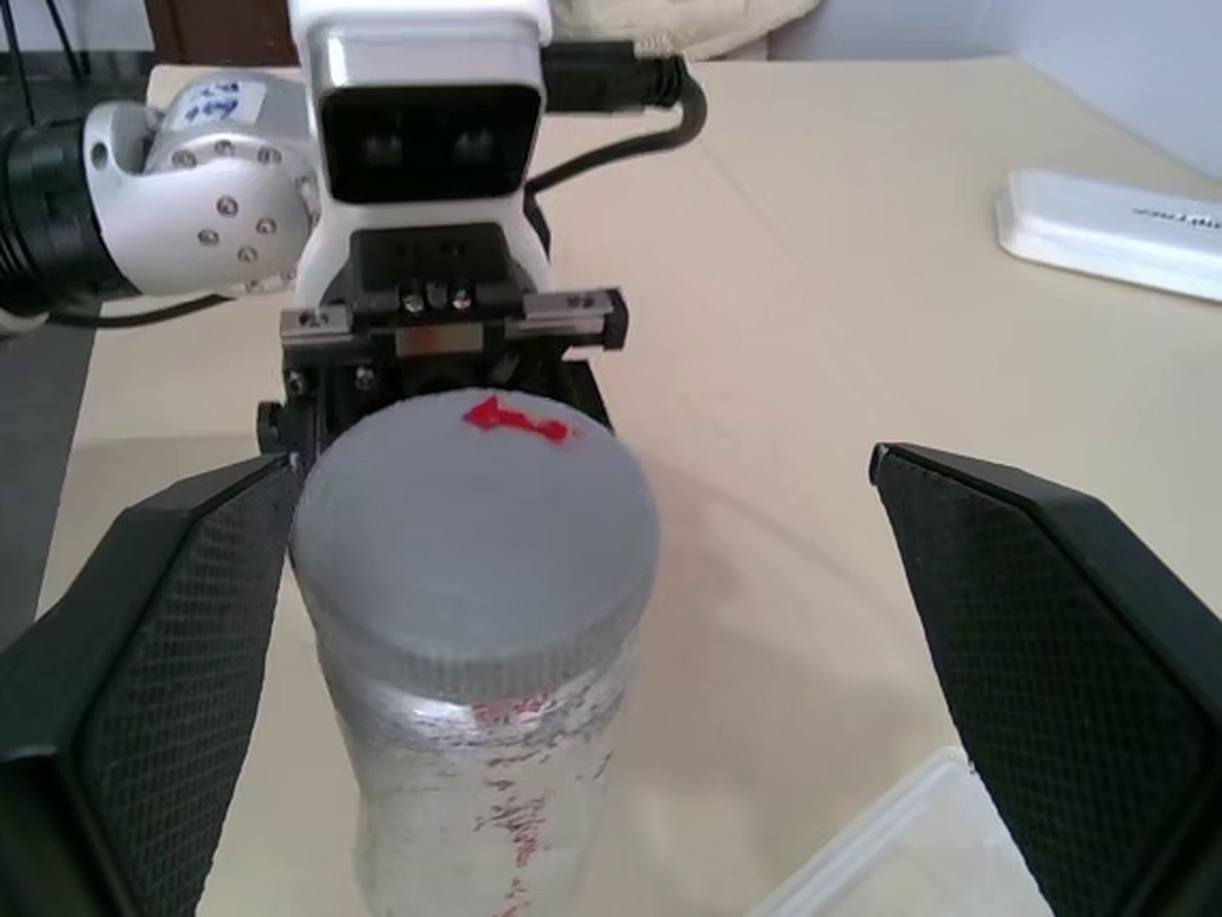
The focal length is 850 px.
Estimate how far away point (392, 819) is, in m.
0.115
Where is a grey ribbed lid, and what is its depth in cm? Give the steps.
Location: (475, 554)
Edges: (291, 546), (656, 546)
Apparent size = 656 - 291 = 365 px
True size ≈ 4.5 cm
Distance from the camera = focal length × true size / apparent size = 850 × 4.5 / 365 = 10.5 cm
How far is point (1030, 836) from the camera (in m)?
0.073
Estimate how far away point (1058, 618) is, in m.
0.070
